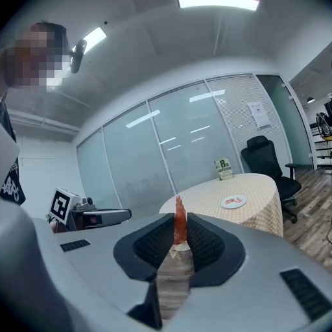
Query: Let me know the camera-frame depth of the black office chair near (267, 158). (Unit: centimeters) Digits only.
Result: 92.7
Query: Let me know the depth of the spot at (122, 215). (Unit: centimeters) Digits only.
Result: 20.6
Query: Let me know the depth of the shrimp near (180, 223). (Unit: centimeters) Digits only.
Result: 10.7
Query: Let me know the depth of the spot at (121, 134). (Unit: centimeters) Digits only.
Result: 172.6
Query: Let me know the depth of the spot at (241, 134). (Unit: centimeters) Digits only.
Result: 120.1
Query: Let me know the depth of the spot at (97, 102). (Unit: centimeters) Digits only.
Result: 192.4
